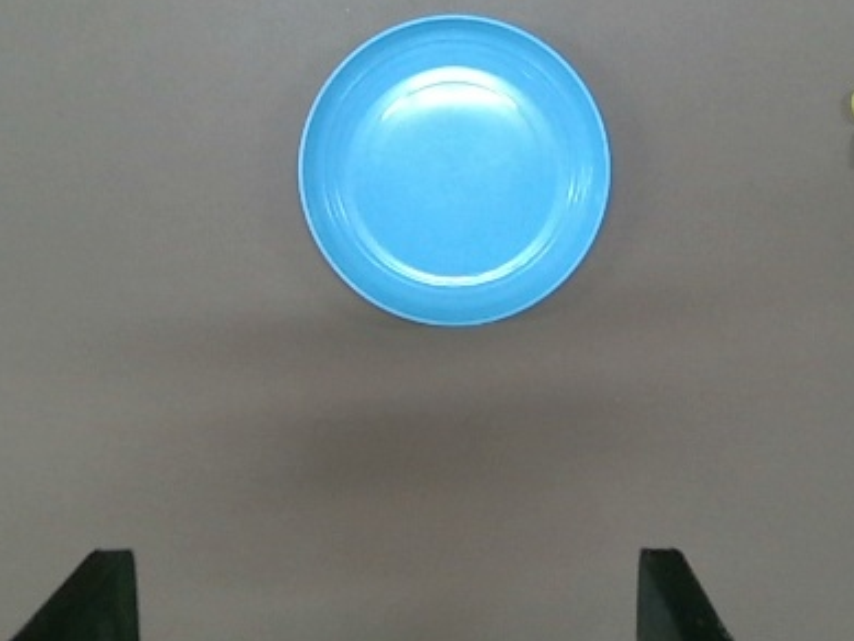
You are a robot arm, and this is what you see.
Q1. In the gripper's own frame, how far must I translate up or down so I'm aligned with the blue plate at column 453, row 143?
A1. 95 mm up

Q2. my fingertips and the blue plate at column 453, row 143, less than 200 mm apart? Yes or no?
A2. No

